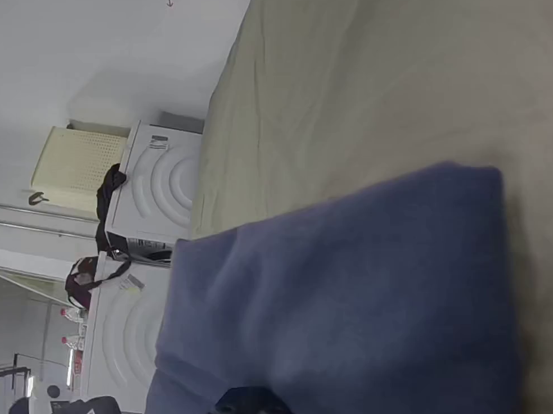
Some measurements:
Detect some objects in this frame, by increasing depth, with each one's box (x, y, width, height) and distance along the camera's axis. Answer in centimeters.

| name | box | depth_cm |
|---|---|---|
| white washing machine | [79, 253, 91, 160] | 109.4 |
| white washing machine | [105, 122, 96, 135] | 122.5 |
| beige plastic basket | [31, 128, 96, 87] | 137.8 |

